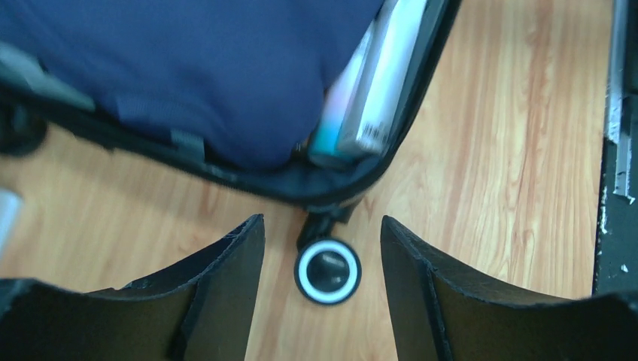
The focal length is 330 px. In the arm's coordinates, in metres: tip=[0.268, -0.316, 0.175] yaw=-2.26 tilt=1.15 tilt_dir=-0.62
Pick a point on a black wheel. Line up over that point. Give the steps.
Black wheel: pixel (327, 271)
Where the gripper would land: (344, 244)
Offset right in the image ≈ -0.014 m
Offset up in the image ≈ -0.023 m
Image right, in the arm's axes = (cos(yaw), sin(yaw)) = (cos(-2.26), sin(-2.26)) = (-0.636, -0.772)
Image up, in the arm's axes = (-sin(yaw), cos(yaw)) = (0.772, -0.636)
Move = offset right × image right + offset up × image up = -0.014 × (-0.636, -0.772) + (-0.023) × (0.772, -0.636) = (-0.009, 0.025) m
New position = tip + move = (0.268, -0.316) + (-0.009, 0.025) = (0.259, -0.291) m
Distance to move = √((-0.009)² + 0.025²) = 0.027 m
Lined up to begin with (within 0.02 m)? 0.027 ≥ 0.02, so no
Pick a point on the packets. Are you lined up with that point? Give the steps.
Packets: pixel (377, 90)
Where the gripper would land: (344, 244)
Offset right in the image ≈ 0.029 m
Offset up in the image ≈ 0.086 m
Image right, in the arm's axes = (cos(yaw), sin(yaw)) = (cos(-2.26), sin(-2.26)) = (-0.636, -0.772)
Image up, in the arm's axes = (-sin(yaw), cos(yaw)) = (0.772, -0.636)
Move = offset right × image right + offset up × image up = 0.029 × (-0.636, -0.772) + 0.086 × (0.772, -0.636) = (0.048, -0.077) m
New position = tip + move = (0.268, -0.316) + (0.048, -0.077) = (0.316, -0.393) m
Distance to move = √(0.048² + (-0.077)²) = 0.091 m
Lined up (within 0.02 m)? 0.091 ≥ 0.02, so no
